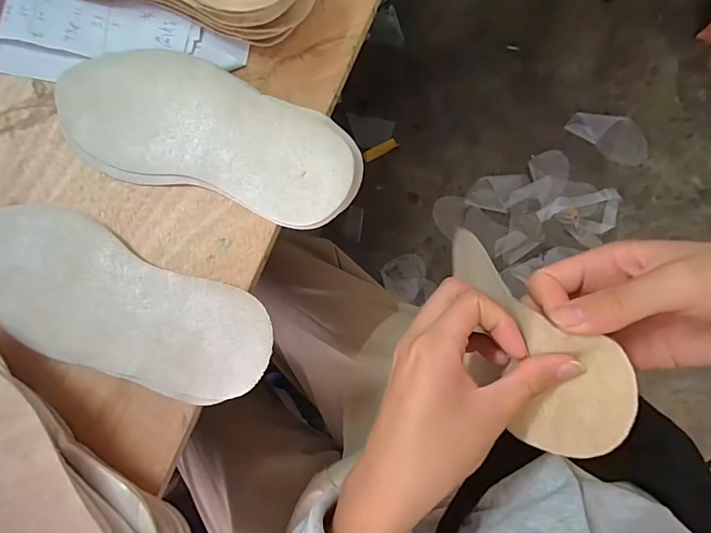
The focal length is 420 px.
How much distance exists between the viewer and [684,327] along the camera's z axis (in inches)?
9.28

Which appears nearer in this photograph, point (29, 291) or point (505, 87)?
point (29, 291)

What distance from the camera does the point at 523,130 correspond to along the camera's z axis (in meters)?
0.988

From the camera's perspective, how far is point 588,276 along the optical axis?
244 millimetres

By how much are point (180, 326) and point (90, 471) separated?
0.103m

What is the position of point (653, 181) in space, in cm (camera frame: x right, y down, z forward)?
(64.1, -18.3, 95.7)

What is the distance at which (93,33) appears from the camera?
0.324 m

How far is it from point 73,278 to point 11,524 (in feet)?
0.511

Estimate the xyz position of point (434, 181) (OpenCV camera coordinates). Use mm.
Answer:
(179, -196, 985)

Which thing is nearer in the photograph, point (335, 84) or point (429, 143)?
point (335, 84)

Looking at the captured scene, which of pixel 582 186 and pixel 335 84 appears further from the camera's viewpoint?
pixel 582 186

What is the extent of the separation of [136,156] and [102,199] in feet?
0.140

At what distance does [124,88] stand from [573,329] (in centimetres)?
34.8

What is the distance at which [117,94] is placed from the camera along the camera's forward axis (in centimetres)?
31.4

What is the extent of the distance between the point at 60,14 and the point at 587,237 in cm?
97.9

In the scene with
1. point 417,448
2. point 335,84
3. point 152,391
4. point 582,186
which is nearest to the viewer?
point 417,448

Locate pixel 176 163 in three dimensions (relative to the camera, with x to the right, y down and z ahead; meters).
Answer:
(-0.135, -0.078, 0.307)

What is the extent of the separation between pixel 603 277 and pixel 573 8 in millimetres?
1077

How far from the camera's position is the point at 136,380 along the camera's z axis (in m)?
0.288

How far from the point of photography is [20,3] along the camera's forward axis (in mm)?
323

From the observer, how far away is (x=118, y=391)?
0.288 m

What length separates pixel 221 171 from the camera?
0.988ft

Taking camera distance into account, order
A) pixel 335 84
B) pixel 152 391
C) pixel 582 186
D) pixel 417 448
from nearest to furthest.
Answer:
pixel 417 448, pixel 152 391, pixel 335 84, pixel 582 186
